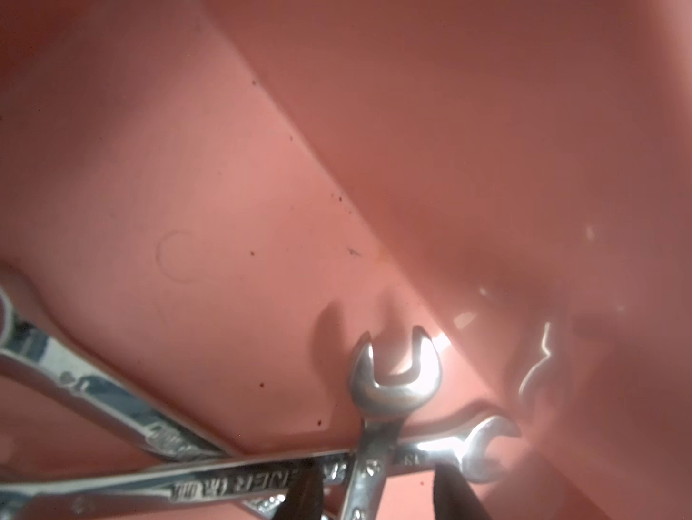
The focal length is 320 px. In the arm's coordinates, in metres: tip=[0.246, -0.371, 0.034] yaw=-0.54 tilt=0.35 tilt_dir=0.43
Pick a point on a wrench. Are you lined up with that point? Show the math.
Wrench: at (396, 397)
Where the gripper would land: (377, 447)
Error right in the picture ≈ 0.006 m
Error up in the picture ≈ 0.017 m
Picture right, in the arm's axes = (cos(yaw), sin(yaw)) = (cos(-0.54), sin(-0.54)) = (0.858, -0.514)
Picture up, in the arm's axes = (-sin(yaw), cos(yaw)) = (0.514, 0.858)
Move = error right × picture right + error up × picture up = 0.006 × (0.858, -0.514) + 0.017 × (0.514, 0.858) = (0.014, 0.012) m
Goal = tip + move = (0.246, -0.371) + (0.014, 0.012) = (0.260, -0.359) m
Length of the move = √(0.014² + 0.012²) = 0.018 m
Lined up (within 0.02 m)? 0.018 < 0.02, so yes
